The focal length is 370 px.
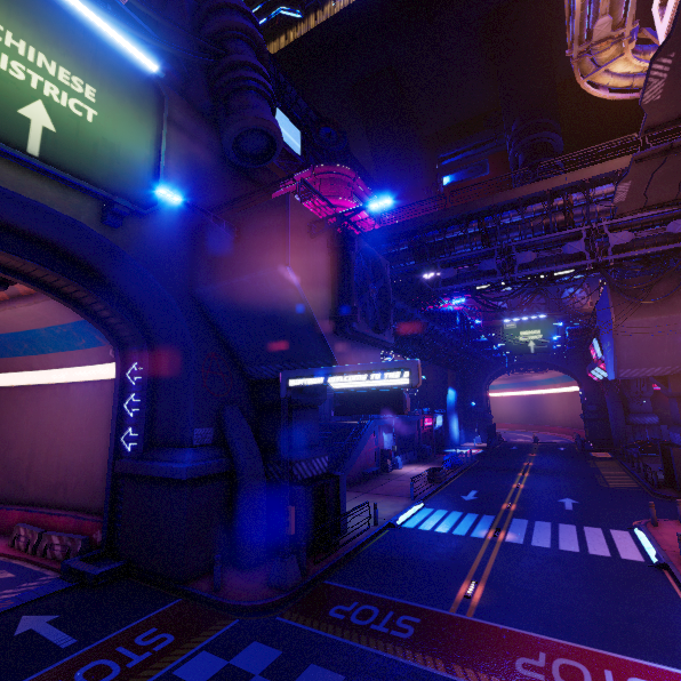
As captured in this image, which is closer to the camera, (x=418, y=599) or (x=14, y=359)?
(x=418, y=599)

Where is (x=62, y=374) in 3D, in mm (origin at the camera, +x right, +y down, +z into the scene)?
(-15543, 1871, 20166)

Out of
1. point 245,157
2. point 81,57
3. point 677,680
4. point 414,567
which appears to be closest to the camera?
point 677,680

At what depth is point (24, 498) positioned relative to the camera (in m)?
19.2

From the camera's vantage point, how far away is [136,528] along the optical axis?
14171mm

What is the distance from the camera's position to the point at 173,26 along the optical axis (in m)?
13.2

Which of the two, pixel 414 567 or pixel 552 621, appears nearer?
pixel 552 621

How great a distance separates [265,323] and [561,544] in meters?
15.7

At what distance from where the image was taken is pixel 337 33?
68.1 meters

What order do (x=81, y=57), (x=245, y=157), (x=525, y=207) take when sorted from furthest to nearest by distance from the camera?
(x=525, y=207) → (x=245, y=157) → (x=81, y=57)

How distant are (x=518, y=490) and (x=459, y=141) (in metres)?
72.1

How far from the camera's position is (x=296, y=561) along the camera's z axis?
41.8ft

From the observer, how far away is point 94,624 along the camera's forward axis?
10.6 m

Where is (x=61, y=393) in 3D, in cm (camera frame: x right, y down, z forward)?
(-1508, 286, 1949)

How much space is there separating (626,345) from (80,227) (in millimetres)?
30716

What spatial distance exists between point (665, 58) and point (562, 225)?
18022 mm

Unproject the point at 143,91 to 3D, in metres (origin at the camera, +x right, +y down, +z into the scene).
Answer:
(-7.20, -9.07, 13.16)

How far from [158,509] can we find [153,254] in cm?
957

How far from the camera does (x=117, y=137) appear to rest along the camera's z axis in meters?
12.1

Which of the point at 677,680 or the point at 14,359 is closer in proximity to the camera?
the point at 677,680

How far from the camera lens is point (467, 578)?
42.7ft

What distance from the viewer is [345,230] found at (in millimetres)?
14624

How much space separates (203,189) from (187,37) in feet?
17.7
